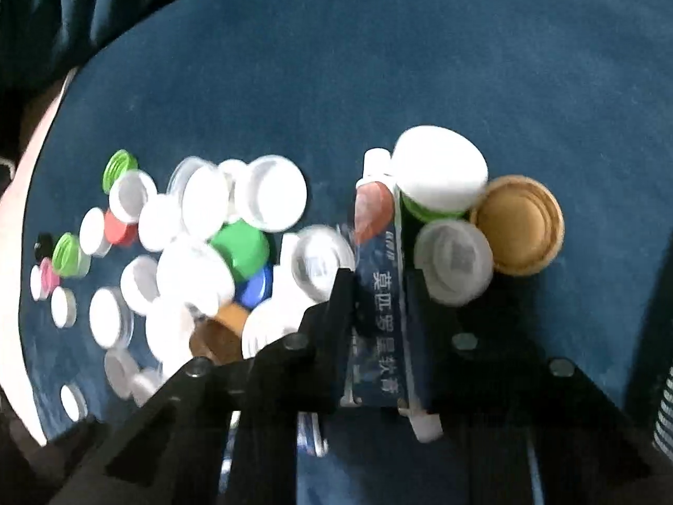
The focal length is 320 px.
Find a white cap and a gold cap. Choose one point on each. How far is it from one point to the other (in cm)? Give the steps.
White cap: at (441, 169), depth ≈ 13.0 cm
Gold cap: at (519, 226), depth ≈ 12.7 cm
Difference across the image ≈ 4.2 cm
Depth difference = 13.0 - 12.7 = 0.3 cm
Straight-line distance = √(difference across the image² + depth difference²) = √(4.2² + 0.3²) = 4.2 cm
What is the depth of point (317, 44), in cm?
17.5
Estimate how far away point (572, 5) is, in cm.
15.8
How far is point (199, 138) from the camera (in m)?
0.17
